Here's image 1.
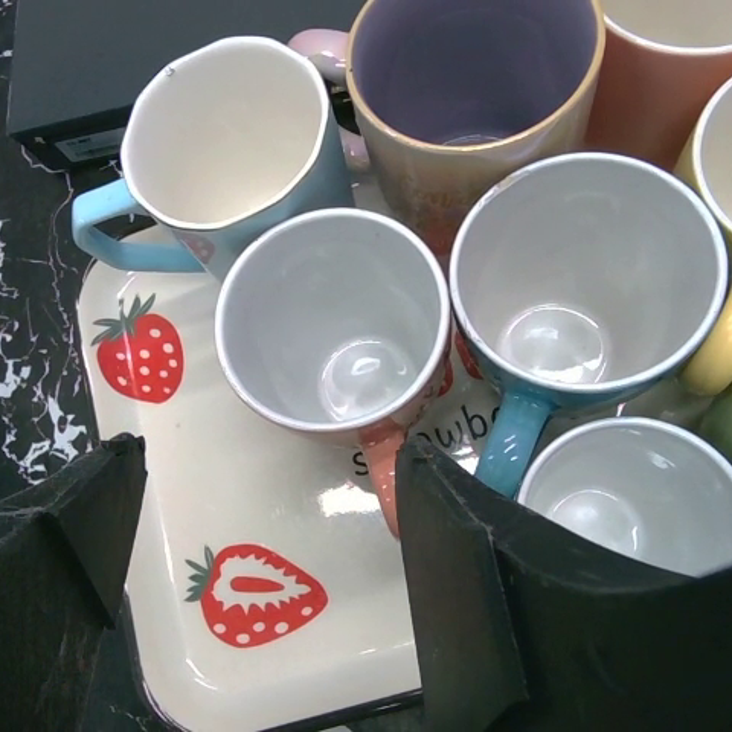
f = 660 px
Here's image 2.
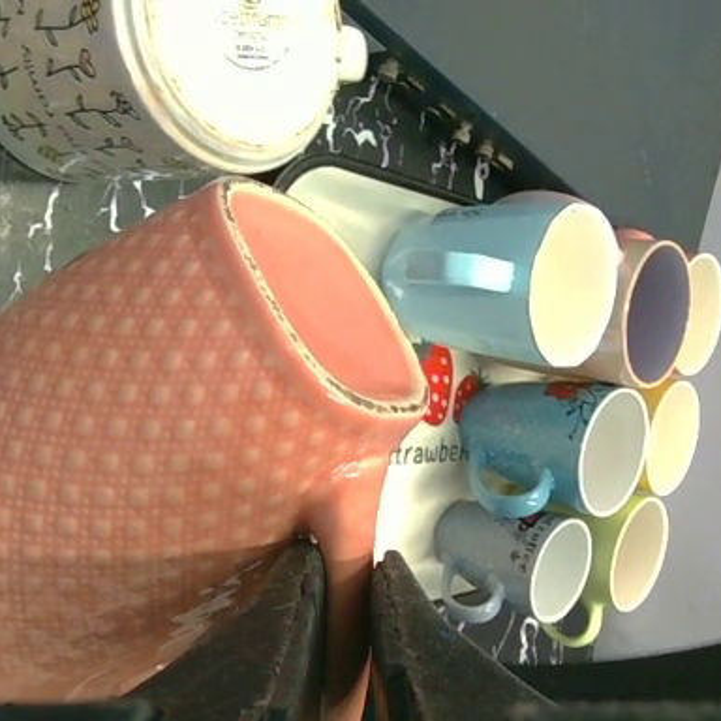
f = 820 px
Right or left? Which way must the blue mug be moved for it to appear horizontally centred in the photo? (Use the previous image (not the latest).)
right

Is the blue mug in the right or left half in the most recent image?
right

